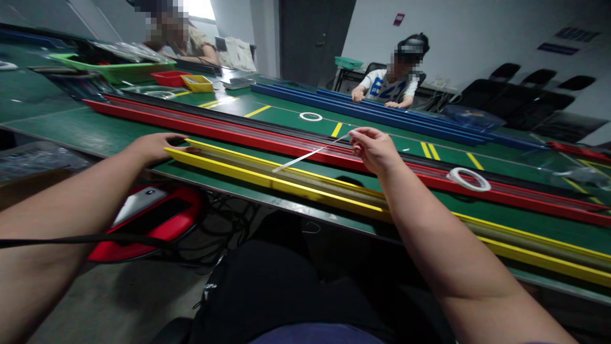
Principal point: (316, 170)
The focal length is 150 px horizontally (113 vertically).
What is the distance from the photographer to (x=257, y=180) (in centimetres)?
34.2

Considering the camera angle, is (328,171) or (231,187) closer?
(231,187)

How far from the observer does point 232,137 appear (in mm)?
443

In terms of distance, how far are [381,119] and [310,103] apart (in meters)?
0.389

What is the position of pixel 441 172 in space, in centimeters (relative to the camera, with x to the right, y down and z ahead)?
(40.8, 0.9, 48.2)

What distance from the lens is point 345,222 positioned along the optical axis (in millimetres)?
322

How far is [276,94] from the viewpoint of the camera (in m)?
0.807

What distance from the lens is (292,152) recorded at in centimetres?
44.1

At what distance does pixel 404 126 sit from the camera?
752 millimetres

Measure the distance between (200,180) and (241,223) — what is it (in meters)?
0.749

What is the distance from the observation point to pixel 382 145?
28.6cm

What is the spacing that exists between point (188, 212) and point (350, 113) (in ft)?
2.840

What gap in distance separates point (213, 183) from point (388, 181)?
1.286ft

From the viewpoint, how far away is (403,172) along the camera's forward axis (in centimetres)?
27.0

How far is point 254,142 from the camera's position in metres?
0.441

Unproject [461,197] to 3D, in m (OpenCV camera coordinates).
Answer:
(0.435, 0.105, 0.442)

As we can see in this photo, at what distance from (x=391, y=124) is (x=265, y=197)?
76.2cm

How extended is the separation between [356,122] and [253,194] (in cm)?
72.4

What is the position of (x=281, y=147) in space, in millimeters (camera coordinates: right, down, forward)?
(-104, -91, 438)
